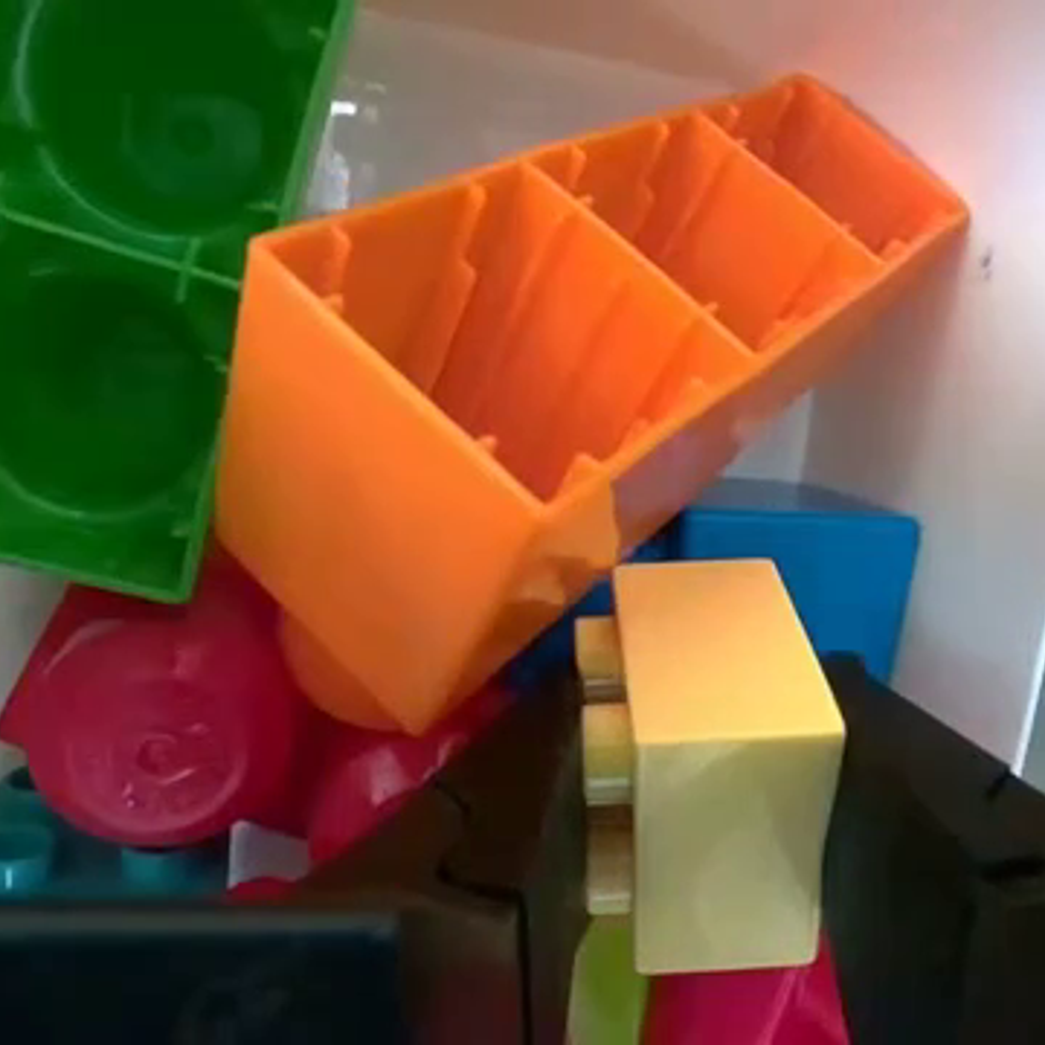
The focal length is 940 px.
How broad is the yellow block at x=738, y=724, in cm? Round it.
2

the depth at the green block at x=21, y=193, in cm? Round it.
9

I need the length of the yellow block at x=738, y=724. Report lengths in cm. Round it.
4

